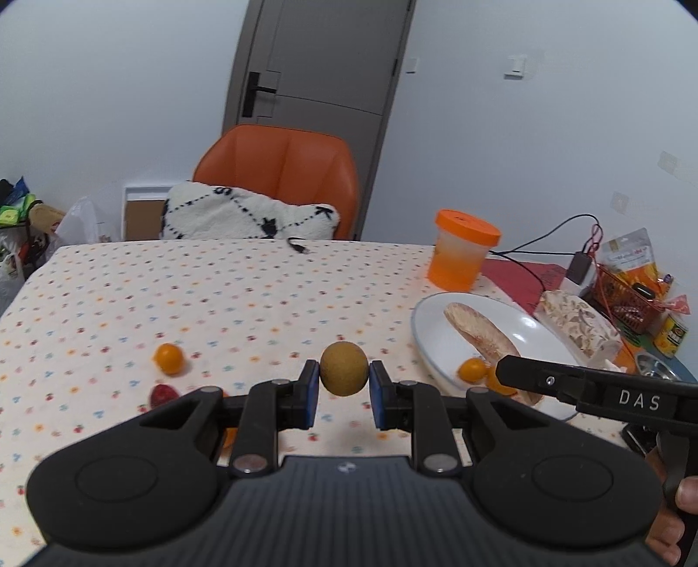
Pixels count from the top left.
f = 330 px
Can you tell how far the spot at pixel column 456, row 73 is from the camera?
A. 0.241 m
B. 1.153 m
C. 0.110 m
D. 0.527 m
B

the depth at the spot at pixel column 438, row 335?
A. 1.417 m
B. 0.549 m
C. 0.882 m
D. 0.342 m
D

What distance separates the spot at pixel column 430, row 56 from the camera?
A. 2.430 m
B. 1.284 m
B

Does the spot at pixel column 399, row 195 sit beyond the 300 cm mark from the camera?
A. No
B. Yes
A

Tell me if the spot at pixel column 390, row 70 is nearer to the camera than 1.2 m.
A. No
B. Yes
A

